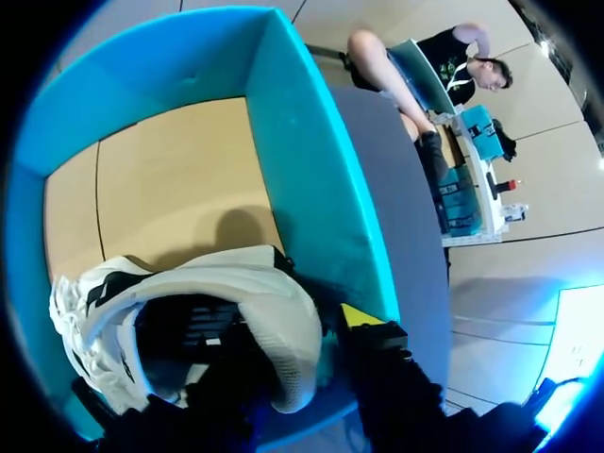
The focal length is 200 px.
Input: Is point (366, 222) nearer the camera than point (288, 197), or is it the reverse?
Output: Point (366, 222).
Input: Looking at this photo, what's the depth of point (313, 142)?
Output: 0.105m.
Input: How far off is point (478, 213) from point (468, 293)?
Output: 0.731m.
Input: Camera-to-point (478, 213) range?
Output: 1.026m.
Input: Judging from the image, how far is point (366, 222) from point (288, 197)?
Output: 0.085m.
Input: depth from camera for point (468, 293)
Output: 1.273m.
